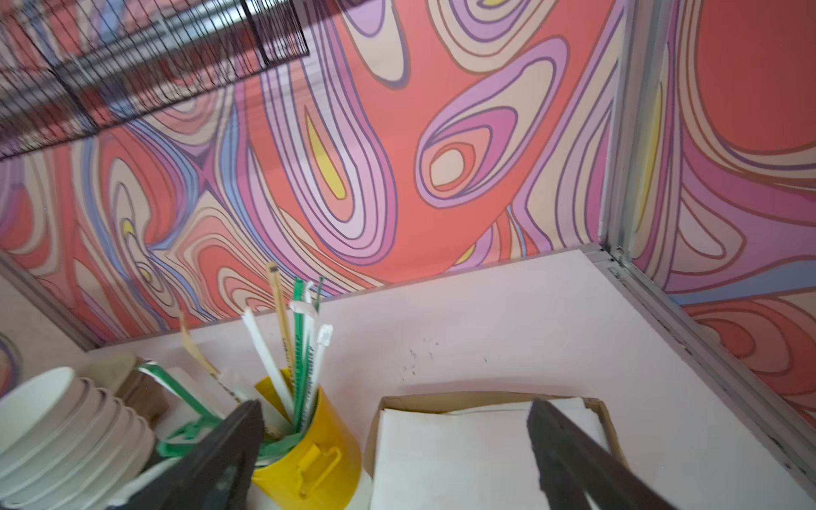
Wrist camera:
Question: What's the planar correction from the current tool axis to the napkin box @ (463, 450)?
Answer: 2.5 inches to the right, then 7.3 inches down

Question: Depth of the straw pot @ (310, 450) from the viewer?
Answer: roughly 9.6 inches

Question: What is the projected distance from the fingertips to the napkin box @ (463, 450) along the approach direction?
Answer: roughly 4.0 inches

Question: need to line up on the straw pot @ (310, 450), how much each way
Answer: 2.9 inches to the left, then 6.3 inches down

